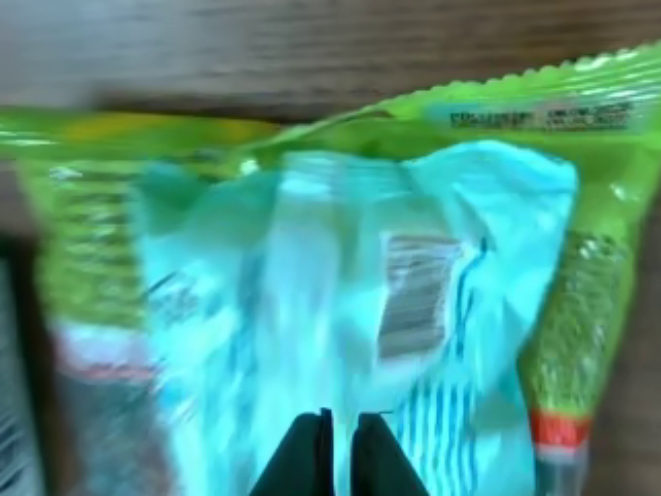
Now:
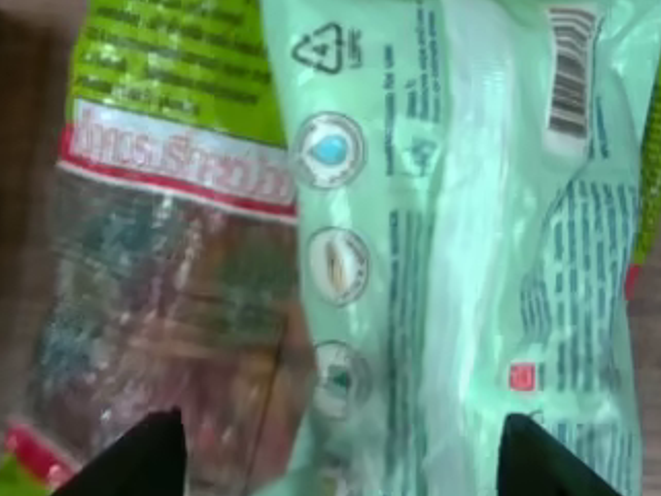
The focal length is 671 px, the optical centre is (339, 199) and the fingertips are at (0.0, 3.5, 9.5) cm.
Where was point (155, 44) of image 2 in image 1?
[100, 274]
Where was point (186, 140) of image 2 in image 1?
[140, 343]
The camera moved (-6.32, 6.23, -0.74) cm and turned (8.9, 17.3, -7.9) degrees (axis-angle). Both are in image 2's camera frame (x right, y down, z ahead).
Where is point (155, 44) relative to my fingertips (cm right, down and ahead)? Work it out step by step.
Match in image 1: (100, 274)
Lens distortion: small
Corrected for the turn = (100, 274) rotated by (-8.9, -17.3, 7.9) degrees = (-196, 349)
Disparity in x = -196 − 155 = -351 px
Pixels from centre = -196 − 339 = -535 px
Depth = (focal length × move right − pixels from centre × move ahead) / disparity = (671 × (-6.32) − (-535) × (-0.74)) / (-351) = (-4240.72 − 395.9) / (-351) = -4636.62 / (-351) = 13.2 cm
Right of the camera = (x − centre x) × depth / focal length = (155 − 339) × 13.2 / 671 = -3.6 cm
Down from the camera = (y − centre y) × depth / focal length = (44 − 199) × 13.2 / 671 = -3.0 cm
Offset = (right, down, depth) − fingertips = (-3.6, -3.0, 13.2) − (0.0, 3.5, 9.5) = (-3.6, -6.5, 3.7) cm
Would closing now pinch that exact spot? no
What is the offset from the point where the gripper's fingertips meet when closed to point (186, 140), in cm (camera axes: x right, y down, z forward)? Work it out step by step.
Match in image 1: (140, 343)
Lens distortion: small
Corrected for the turn = (140, 343) rotated by (-8.9, -17.3, 7.9) degrees = (-159, 439)
Disparity in x = -159 − 186 = -345 px
Pixels from centre = -159 − 339 = -498 px
Depth = (focal length × move right − pixels from centre × move ahead) / disparity = (671 × (-6.32) − (-498) × (-0.74)) / (-345) = (-4240.72 − 368.52) / (-345) = -4609.24 / (-345) = 13.4 cm
Right of the camera = (x − centre x) × depth / focal length = (186 − 339) × 13.4 / 671 = -3.1 cm
Down from the camera = (y − centre y) × depth / focal length = (140 − 199) × 13.4 / 671 = -1.2 cm
Offset = (right, down, depth) − fingertips = (-3.1, -1.2, 13.4) − (0.0, 3.5, 9.5) = (-3.1, -4.7, 3.9) cm
Would closing now pinch that exact spot? no
